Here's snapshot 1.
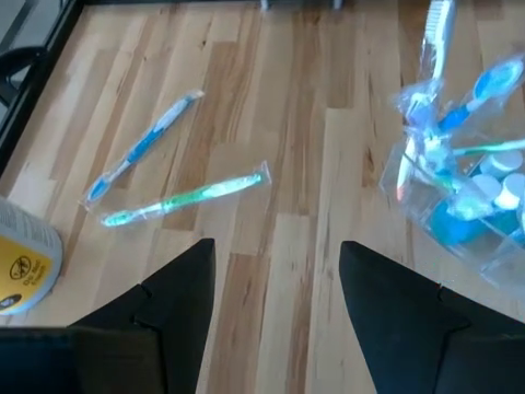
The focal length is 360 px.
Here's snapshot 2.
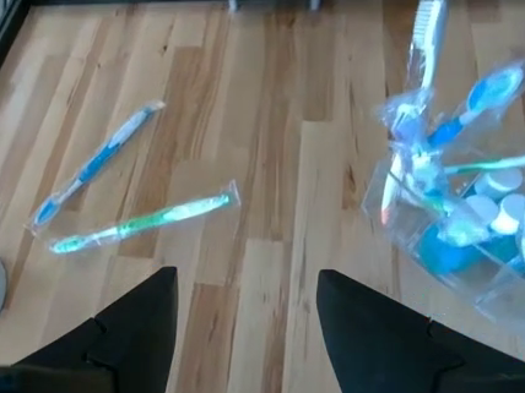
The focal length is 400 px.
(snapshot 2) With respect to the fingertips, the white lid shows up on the right side of the frame.
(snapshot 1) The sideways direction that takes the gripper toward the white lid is right.
